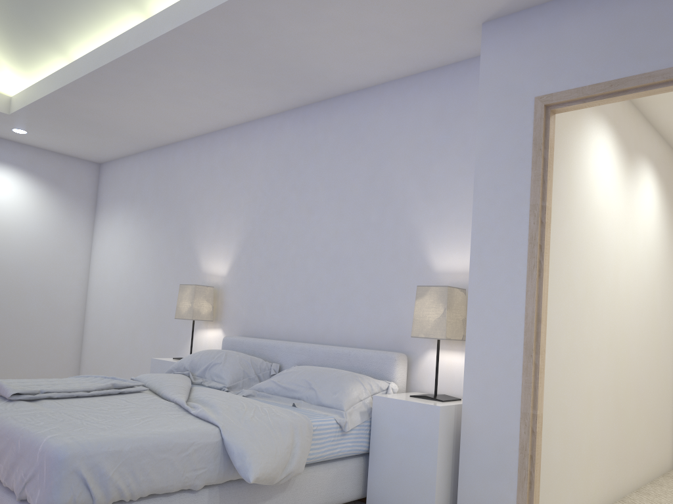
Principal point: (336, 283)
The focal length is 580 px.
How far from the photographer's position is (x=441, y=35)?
3054 mm

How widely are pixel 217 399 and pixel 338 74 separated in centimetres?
213

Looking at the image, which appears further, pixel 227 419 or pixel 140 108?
pixel 140 108

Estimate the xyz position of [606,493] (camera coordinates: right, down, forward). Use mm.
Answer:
(1573, 1223, 3385)

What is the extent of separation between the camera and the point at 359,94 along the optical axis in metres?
3.83

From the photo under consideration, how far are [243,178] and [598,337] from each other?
2795 millimetres

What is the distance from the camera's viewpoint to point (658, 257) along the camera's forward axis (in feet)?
13.9

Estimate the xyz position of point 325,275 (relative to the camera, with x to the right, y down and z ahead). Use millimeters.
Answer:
(-72, -48, 3870)

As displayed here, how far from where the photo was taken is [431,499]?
2706 mm

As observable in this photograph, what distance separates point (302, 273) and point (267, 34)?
5.09ft

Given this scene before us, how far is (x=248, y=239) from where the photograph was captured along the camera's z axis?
4446mm

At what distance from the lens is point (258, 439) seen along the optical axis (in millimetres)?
2355

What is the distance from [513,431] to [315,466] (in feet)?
3.04

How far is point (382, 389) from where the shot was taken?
315 centimetres

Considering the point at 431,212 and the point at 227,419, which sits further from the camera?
the point at 431,212

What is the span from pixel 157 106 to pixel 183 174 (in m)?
0.83

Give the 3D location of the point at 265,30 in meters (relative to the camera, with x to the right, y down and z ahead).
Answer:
(-0.38, -1.36, 3.13)

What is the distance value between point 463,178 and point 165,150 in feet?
10.5

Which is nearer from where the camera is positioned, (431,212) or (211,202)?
(431,212)

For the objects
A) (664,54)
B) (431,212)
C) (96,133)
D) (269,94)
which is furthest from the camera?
(96,133)

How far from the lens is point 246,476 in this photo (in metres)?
2.19

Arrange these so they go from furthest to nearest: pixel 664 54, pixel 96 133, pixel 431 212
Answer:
pixel 96 133 > pixel 431 212 > pixel 664 54

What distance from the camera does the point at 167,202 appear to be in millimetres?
5280
